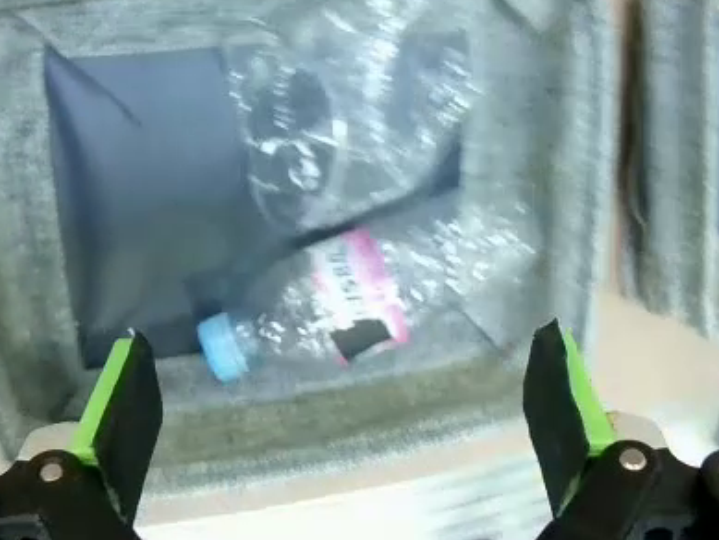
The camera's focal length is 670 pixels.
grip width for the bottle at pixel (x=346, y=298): 5.7 centimeters
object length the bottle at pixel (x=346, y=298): 13.2 centimeters
